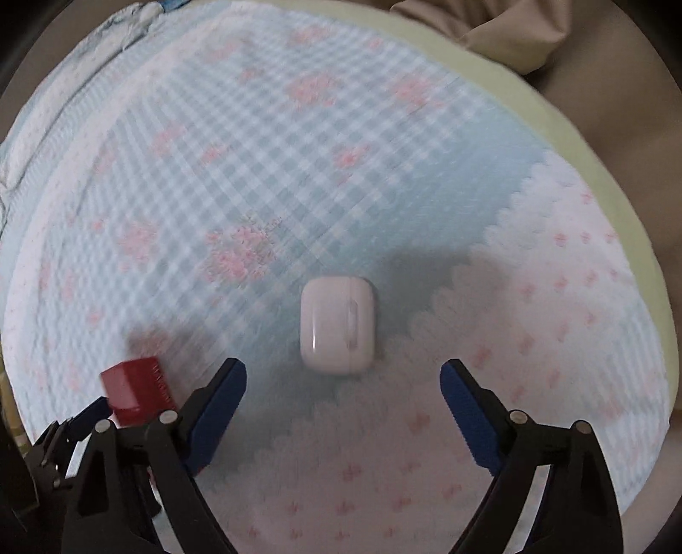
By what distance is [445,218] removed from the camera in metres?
0.155

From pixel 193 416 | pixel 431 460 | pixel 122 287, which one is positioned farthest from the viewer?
pixel 122 287

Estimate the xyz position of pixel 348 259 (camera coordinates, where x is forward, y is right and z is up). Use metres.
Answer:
(0.155, 0.003, 0.018)

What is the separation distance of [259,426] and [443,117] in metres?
0.260

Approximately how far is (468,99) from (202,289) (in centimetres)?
26.4

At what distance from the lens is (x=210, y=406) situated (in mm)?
70

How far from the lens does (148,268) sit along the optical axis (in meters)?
0.159

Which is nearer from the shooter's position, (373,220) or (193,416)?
(193,416)

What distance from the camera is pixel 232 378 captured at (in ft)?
0.289

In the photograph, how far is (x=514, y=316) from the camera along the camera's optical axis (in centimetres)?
14.5

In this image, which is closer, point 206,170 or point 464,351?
point 464,351

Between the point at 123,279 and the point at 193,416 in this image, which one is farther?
the point at 123,279

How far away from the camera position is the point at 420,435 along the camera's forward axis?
5.47 inches

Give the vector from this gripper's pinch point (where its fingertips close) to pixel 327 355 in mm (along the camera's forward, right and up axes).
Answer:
(17, -10, -1)

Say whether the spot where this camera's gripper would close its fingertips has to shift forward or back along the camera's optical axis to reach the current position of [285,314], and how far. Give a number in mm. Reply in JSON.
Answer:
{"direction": "forward", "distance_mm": 23}

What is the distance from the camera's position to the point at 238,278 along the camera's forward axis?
15.6cm

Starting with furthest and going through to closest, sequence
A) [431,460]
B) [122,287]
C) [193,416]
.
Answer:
[122,287]
[431,460]
[193,416]

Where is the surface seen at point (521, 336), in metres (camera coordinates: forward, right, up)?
(0.142, 0.119, -0.031)

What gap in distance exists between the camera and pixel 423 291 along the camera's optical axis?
151 millimetres

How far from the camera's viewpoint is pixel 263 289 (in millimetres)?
154

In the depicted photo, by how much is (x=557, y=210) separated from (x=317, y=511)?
0.289m

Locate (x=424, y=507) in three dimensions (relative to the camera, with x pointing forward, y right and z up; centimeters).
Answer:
(13.0, 5.7, -15.2)

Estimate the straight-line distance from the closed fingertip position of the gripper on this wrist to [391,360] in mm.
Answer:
32

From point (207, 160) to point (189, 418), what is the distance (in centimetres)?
18.7

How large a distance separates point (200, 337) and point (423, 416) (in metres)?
0.150

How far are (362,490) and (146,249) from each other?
234mm

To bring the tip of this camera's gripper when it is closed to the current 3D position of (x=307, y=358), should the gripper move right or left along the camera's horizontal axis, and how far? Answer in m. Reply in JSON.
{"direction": "left", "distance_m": 0.022}
